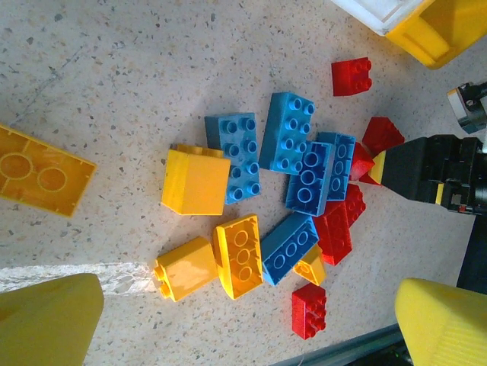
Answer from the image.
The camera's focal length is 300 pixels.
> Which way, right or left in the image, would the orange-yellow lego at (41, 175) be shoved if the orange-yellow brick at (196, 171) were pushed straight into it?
Left
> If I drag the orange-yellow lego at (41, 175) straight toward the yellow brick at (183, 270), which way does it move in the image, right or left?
Right
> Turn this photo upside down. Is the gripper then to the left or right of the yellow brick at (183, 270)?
Left
